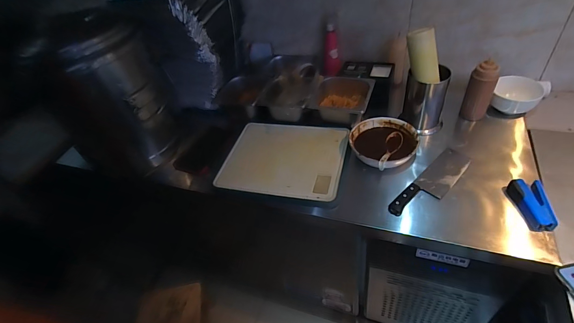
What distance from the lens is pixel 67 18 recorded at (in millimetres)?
840

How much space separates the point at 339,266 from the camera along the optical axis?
1329 mm

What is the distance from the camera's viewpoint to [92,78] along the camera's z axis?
0.816 meters

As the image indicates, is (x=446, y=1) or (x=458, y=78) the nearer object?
(x=446, y=1)

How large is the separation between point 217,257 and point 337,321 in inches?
24.75

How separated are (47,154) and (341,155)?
1.078 m

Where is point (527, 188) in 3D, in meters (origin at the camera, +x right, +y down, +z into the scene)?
(0.536, 0.060, 0.690)

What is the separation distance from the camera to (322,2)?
1035mm

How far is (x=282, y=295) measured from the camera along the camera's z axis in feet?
4.600

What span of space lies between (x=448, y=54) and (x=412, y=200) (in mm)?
542

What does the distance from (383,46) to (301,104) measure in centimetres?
36.0

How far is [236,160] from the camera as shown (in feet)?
3.071

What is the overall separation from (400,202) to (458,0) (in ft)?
2.090

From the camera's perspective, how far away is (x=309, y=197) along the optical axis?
0.780 m

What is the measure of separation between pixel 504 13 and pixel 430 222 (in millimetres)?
654

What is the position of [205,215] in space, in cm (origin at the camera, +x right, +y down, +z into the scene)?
(-43.7, 28.7, 165.1)

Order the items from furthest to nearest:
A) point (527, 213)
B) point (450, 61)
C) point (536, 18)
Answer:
point (450, 61)
point (536, 18)
point (527, 213)

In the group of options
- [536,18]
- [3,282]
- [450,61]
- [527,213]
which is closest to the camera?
[527,213]

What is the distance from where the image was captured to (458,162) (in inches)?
32.03

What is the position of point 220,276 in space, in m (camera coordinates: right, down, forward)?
(-0.317, 0.549, 1.475)

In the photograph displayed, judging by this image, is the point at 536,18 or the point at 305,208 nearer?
the point at 536,18

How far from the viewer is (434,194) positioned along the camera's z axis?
74.6 centimetres

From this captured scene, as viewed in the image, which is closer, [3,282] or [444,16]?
[444,16]
